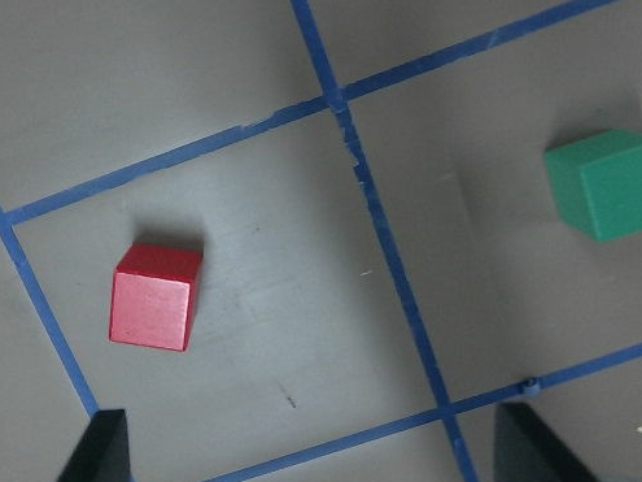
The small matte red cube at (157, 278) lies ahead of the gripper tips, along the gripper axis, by 0.198 m.
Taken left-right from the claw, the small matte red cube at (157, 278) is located 0.075 m left.
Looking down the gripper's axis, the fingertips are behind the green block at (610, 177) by 0.189 m.
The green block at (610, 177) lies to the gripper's right.
